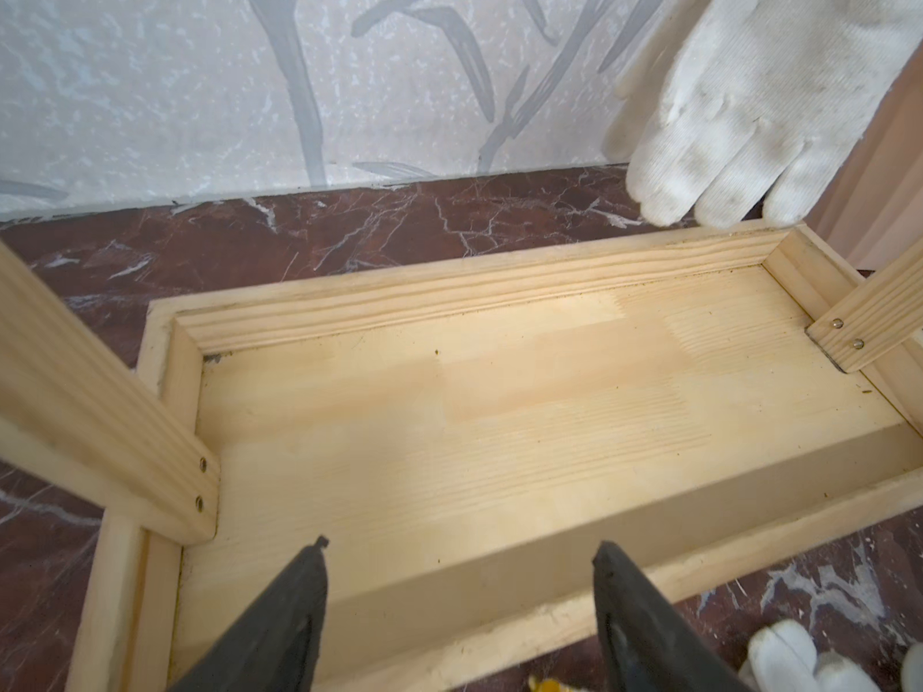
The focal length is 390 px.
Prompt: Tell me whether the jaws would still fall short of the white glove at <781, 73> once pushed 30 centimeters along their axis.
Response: no

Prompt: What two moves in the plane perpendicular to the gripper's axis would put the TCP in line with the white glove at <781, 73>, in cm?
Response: 15.9 right, 11.4 up

